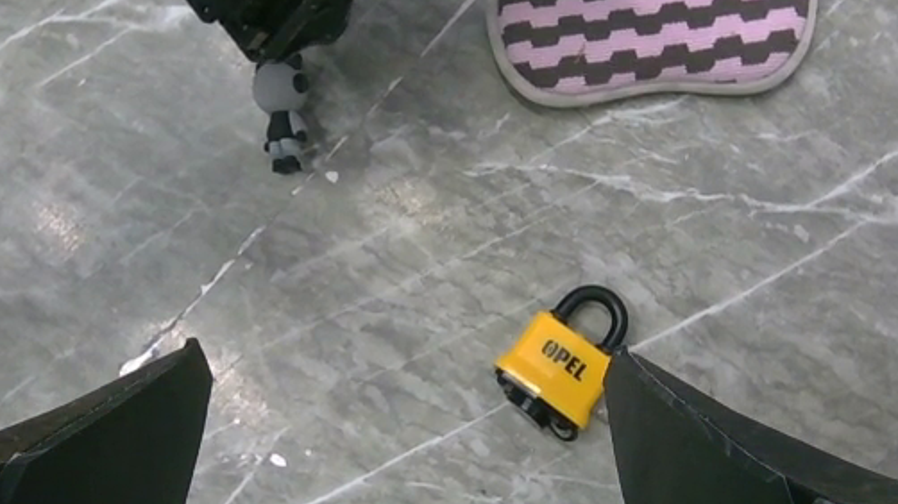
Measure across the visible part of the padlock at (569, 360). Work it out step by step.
Actual size ~ 6.9 cm
Edges: (526, 413), (620, 301)
Size in pixels = sqrt((620 - 526)**2 + (413 - 301)**2) = 146 px
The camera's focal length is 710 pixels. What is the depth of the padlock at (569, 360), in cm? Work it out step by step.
Distance = focal length * actual size / size in pixels = 710 * 6.9 / 146 = 33.6 cm
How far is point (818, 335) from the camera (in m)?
0.334
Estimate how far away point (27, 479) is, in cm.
8.4
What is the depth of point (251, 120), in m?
0.358
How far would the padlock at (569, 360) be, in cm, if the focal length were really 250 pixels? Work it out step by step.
Distance = focal length * actual size / size in pixels = 250 * 6.9 / 146 = 11.8 cm
